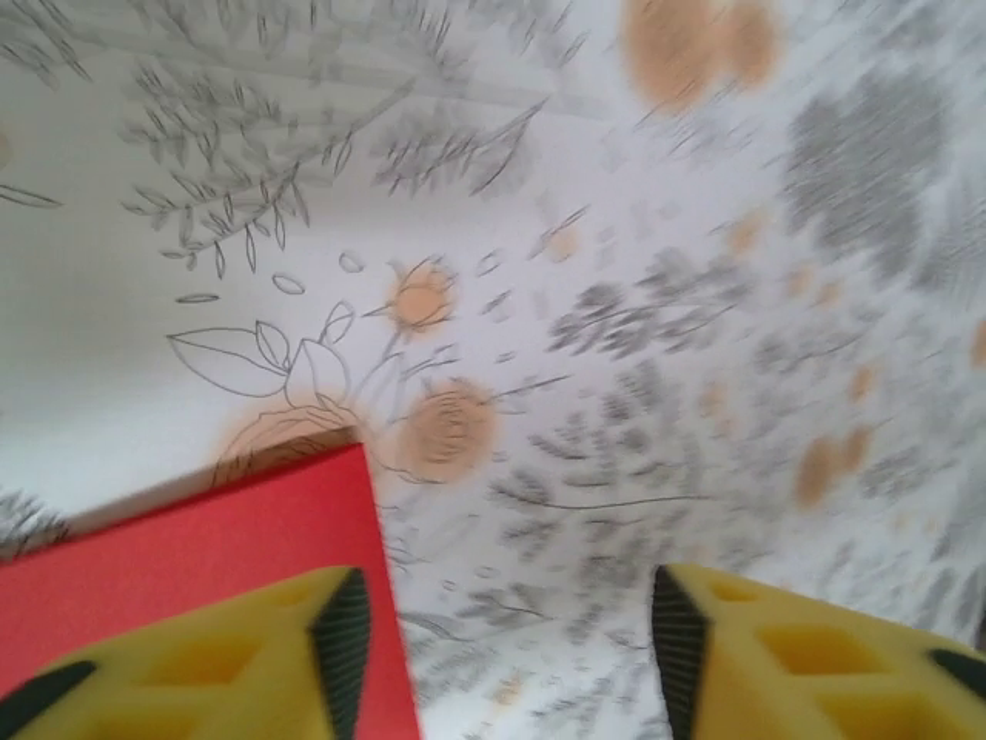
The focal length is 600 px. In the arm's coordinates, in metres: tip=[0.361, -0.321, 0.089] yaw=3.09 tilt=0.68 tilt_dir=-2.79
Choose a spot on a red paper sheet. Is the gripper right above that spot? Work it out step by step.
Red paper sheet: pixel (234, 540)
Where the gripper would land: (341, 469)
Gap right in the image: about -0.026 m
Gap up in the image: about -0.010 m
Image right, in the arm's axes = (cos(yaw), sin(yaw)) = (cos(3.09), sin(3.09)) = (-0.999, 0.052)
Image up, in the arm's axes = (-sin(yaw), cos(yaw)) = (-0.052, -0.999)
Move = gap right * image right + gap up * image up = -0.026 * (-0.999, 0.052) + (-0.010) * (-0.052, -0.999) = (0.026, 0.009) m
Goal = tip + move = (0.361, -0.321) + (0.026, 0.009) = (0.387, -0.312) m
Distance to move = sqrt(0.026^2 + 0.009^2) = 0.028 m
Lined up (within 0.02 m)? 0.028 >= 0.02, so no
